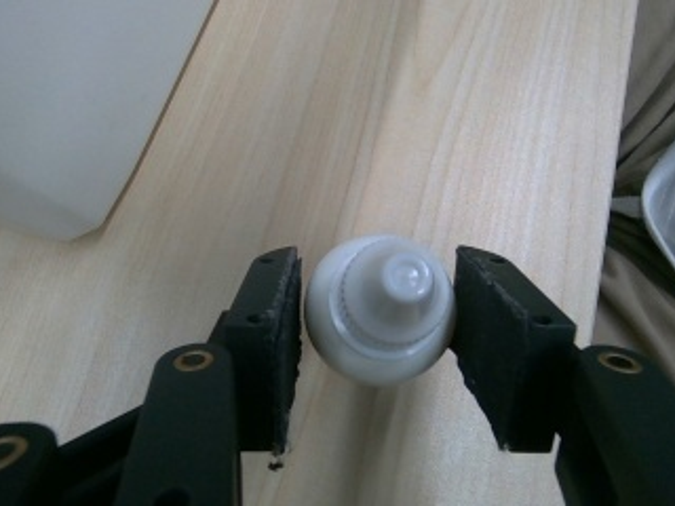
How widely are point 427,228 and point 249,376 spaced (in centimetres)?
9.0

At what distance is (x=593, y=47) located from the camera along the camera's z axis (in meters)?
0.162

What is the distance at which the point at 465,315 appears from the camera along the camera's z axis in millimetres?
93

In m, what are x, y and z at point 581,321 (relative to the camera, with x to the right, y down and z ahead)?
(0.075, 0.021, 0.140)

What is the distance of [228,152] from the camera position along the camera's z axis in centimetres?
15.3

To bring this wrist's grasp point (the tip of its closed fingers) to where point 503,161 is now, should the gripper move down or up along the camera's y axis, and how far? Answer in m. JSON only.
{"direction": "up", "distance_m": 0.037}

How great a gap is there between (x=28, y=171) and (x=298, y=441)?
0.099 m

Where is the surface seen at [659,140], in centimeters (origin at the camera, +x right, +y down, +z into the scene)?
(18.6, -6.5, 26.3)

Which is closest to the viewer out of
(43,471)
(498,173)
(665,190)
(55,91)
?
(43,471)

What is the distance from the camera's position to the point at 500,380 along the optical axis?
0.079 metres

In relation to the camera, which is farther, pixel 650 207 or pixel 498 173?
pixel 650 207

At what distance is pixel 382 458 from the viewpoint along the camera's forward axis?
0.435 feet

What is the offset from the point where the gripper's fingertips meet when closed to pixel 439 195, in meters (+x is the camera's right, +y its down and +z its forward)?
(0.023, -0.026, 0.037)

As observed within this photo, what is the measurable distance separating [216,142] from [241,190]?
0.020m

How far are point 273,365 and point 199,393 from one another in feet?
0.049

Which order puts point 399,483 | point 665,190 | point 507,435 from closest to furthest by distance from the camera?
1. point 507,435
2. point 399,483
3. point 665,190

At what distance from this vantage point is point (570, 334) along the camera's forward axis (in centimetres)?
7.1

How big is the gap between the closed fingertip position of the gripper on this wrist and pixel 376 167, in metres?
0.053

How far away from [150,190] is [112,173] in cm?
1.7

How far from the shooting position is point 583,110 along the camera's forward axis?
6.14 inches

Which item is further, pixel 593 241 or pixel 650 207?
pixel 650 207

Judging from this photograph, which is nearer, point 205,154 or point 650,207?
point 205,154

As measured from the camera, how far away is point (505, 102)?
6.18 inches

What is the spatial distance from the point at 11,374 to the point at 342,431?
4.01 inches

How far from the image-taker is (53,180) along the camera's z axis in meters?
0.110

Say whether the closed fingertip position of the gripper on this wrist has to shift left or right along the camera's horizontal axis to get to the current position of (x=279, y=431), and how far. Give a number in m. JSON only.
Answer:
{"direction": "left", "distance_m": 0.020}

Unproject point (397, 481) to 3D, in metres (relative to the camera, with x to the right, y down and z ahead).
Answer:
(0.017, 0.066, 0.131)
